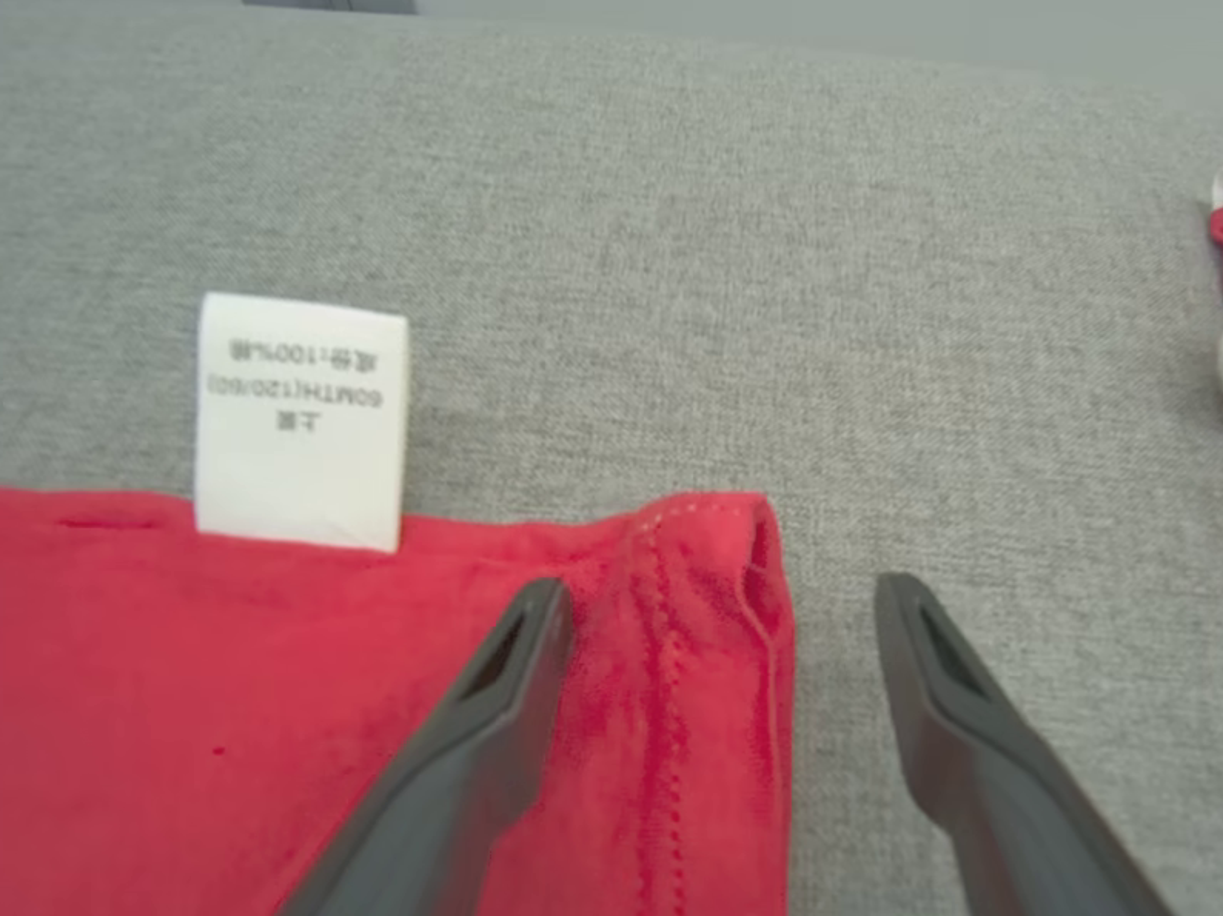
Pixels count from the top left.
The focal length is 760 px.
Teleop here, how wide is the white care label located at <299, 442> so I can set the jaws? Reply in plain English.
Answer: 2.7 centimetres wide.
